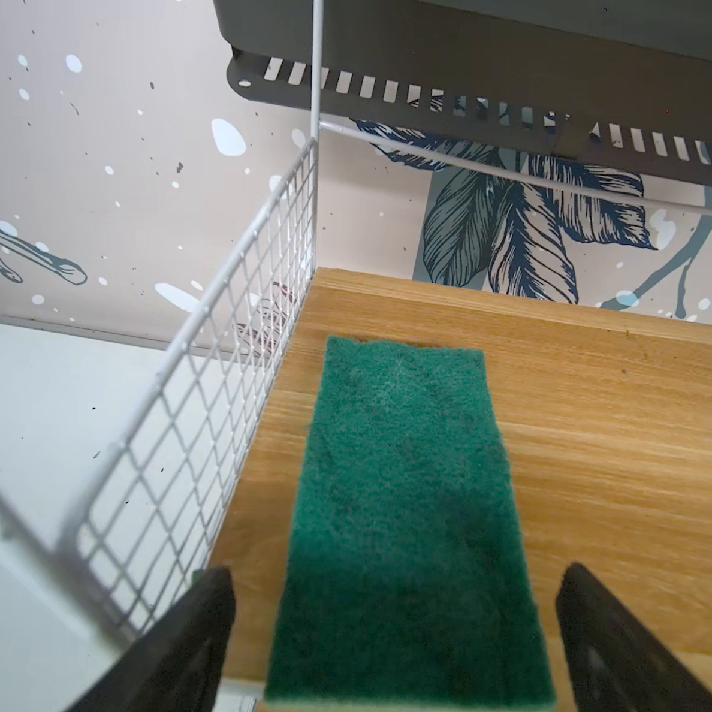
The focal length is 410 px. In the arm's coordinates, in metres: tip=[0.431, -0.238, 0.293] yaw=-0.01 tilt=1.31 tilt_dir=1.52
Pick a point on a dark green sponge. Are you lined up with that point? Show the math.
Dark green sponge: at (409, 627)
Going straight down, the gripper lands at: (378, 613)
Gap right in the image ~ 0.008 m
Gap up in the image ~ -0.003 m
Image right, in the arm's axes = (cos(yaw), sin(yaw)) = (cos(-0.01), sin(-0.01)) = (1.000, -0.010)
Image up, in the arm's axes = (-sin(yaw), cos(yaw)) = (0.010, 1.000)
Move = gap right * image right + gap up * image up = 0.008 * (1.000, -0.010) + (-0.003) * (0.010, 1.000) = (0.008, -0.003) m
New position = tip + move = (0.431, -0.238) + (0.008, -0.003) = (0.439, -0.241) m
Distance to move = sqrt(0.008**2 + (-0.003)**2) = 0.009 m
Lined up (within 0.02 m)? 0.009 < 0.02, so yes
